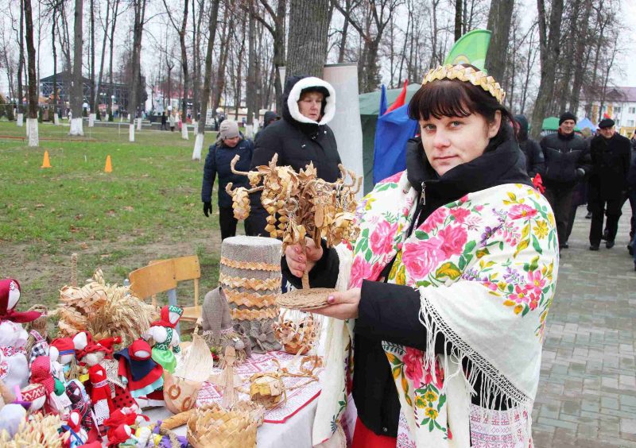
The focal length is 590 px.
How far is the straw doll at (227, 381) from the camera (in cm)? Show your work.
Edges: (226, 346), (230, 408)
Actual size: about 24.9 cm
Apparent size = sqrt((230 - 226)^2 + (408 - 346)^2) = 62 px
Distance = focal length * actual size / apparent size = 590 * 24.9 / 62 = 237.0 cm
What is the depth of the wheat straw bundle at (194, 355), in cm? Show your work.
Edges: (201, 335), (179, 377)
Actual size: about 19.4 cm
Apparent size = sqrt((201 - 179)^2 + (377 - 335)^2) = 47 px
Distance = focal length * actual size / apparent size = 590 * 19.4 / 47 = 243.5 cm
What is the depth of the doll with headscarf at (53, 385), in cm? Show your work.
Edges: (34, 358), (65, 414)
Actual size: about 19.6 cm
Apparent size = sqrt((65 - 34)^2 + (414 - 358)^2) = 64 px
Distance = focal length * actual size / apparent size = 590 * 19.6 / 64 = 180.7 cm
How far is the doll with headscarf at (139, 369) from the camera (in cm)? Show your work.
Edges: (130, 344), (162, 400)
Actual size: about 23.9 cm
Apparent size = sqrt((162 - 130)^2 + (400 - 344)^2) = 64 px
Distance = focal length * actual size / apparent size = 590 * 23.9 / 64 = 220.3 cm
